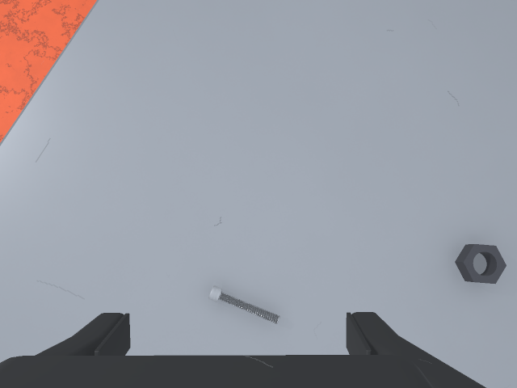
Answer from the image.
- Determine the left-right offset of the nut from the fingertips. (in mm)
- Right 106 mm
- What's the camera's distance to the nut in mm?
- ~203 mm
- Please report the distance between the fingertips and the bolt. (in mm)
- ~58 mm
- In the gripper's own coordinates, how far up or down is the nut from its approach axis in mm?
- Up 6 mm
